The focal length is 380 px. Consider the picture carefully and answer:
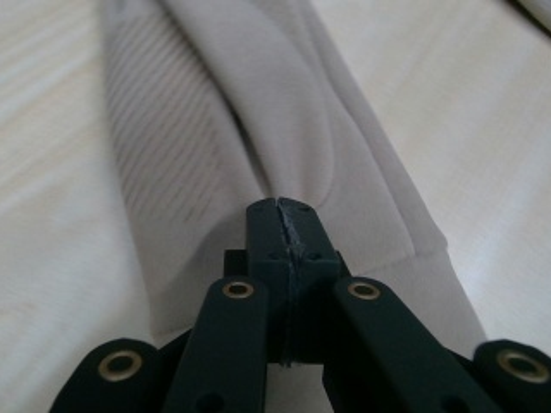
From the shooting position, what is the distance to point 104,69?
131mm

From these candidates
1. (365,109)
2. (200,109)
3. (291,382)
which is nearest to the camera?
(291,382)

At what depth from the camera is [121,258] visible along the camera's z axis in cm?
11.0

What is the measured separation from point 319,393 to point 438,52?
145mm

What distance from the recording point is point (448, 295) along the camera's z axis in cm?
10.5

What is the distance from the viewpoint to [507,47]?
0.172 metres

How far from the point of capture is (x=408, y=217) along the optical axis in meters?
0.113

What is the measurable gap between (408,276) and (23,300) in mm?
109

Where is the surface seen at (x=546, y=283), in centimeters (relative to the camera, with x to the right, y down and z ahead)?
(9.1, 2.6, 13.3)

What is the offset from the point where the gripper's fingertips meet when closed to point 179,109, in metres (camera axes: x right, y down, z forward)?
(-0.031, -0.039, 0.004)

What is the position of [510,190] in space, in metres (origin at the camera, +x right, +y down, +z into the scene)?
(0.086, -0.006, 0.144)

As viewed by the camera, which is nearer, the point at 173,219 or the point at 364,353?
the point at 364,353

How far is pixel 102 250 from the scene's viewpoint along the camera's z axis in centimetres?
11.0

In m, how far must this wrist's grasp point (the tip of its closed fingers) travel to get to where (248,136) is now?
0.031

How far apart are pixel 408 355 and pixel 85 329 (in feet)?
0.287

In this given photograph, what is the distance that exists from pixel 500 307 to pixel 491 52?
0.362 ft

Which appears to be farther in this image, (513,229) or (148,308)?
(513,229)

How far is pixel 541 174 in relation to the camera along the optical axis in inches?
5.87

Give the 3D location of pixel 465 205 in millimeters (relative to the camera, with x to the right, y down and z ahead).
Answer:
(67, 0, 138)

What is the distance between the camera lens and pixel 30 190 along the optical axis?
11.2 centimetres

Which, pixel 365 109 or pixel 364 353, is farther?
pixel 365 109

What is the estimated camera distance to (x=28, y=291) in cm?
10.2

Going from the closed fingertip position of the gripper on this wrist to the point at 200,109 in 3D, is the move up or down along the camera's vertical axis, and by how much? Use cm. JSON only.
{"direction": "up", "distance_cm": 3.9}

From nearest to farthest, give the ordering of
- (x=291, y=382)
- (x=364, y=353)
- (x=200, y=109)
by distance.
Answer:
1. (x=364, y=353)
2. (x=291, y=382)
3. (x=200, y=109)

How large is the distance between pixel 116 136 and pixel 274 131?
2.00 inches

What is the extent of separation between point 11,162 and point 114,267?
0.050 m

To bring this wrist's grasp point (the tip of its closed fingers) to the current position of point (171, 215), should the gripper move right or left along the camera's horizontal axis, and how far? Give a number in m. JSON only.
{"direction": "left", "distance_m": 0.028}
